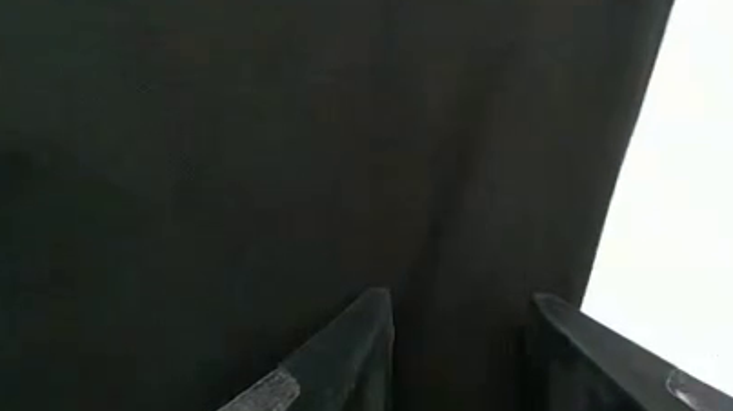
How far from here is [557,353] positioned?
0.285ft

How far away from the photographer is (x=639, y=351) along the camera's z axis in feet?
0.252

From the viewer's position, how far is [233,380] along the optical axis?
11.0cm

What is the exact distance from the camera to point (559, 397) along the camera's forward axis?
0.284ft

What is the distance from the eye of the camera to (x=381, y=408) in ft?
0.298

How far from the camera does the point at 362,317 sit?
0.308ft

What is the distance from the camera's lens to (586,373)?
0.076 meters

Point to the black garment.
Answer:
(457, 306)

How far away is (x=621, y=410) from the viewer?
0.067 m

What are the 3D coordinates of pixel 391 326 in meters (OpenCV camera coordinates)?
(0.005, 0.021, 0.103)
